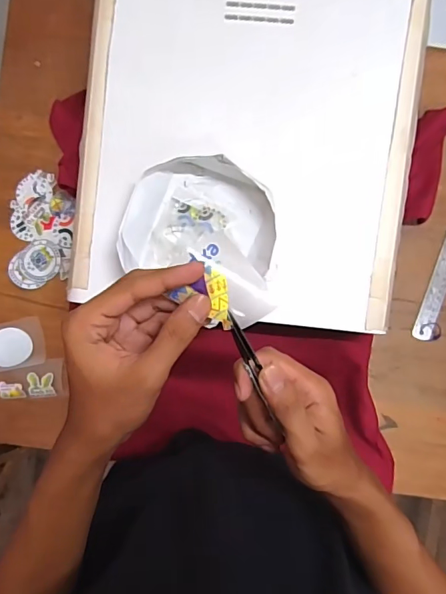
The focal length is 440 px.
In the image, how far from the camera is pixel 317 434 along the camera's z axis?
1.014 feet

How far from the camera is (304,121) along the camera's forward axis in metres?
0.605

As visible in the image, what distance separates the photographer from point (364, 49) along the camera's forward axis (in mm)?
613

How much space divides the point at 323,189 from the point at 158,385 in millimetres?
401

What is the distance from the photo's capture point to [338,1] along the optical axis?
621mm

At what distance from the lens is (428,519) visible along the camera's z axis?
1.441 m

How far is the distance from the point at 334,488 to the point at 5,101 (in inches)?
30.14

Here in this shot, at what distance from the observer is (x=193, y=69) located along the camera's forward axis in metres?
0.603

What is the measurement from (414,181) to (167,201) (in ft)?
1.332

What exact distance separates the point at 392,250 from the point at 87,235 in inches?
14.88

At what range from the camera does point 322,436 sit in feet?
1.022

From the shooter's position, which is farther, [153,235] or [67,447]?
[153,235]

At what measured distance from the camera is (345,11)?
0.618 metres

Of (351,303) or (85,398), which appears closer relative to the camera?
(85,398)

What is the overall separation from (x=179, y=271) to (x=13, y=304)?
53.2cm

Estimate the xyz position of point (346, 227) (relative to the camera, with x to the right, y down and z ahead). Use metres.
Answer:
(0.149, -0.078, 0.590)

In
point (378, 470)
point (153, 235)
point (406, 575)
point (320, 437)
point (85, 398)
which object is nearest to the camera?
point (85, 398)

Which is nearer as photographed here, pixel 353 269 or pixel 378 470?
pixel 353 269

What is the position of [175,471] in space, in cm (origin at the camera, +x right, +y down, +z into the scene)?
(-4.7, 17.6, 41.9)

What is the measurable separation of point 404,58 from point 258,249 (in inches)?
11.18

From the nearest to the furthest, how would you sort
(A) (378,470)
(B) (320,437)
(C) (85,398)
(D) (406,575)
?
(C) (85,398)
(B) (320,437)
(D) (406,575)
(A) (378,470)

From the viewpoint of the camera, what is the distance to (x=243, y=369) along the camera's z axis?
0.319 metres

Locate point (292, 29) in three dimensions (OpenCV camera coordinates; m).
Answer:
(0.077, -0.312, 0.614)
